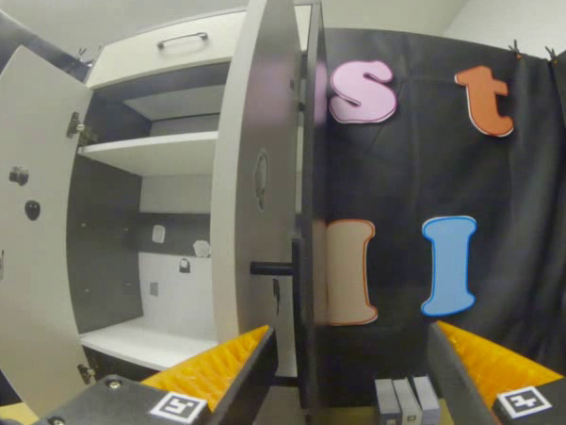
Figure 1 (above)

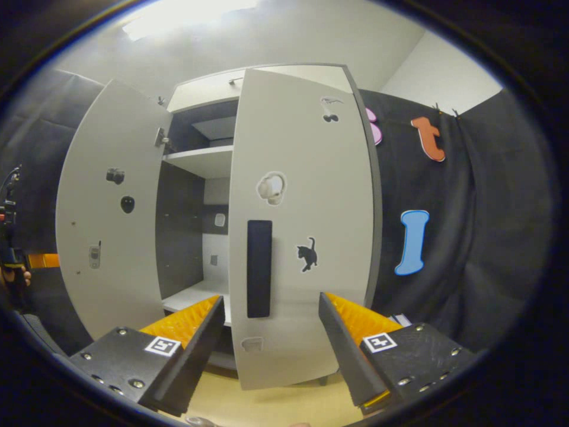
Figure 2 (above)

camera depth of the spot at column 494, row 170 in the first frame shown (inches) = 26.3
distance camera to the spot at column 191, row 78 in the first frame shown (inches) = 21.6
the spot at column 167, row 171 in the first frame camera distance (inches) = 27.9
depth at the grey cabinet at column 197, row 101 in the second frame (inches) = 15.7
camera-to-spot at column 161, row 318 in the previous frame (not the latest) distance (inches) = 28.8
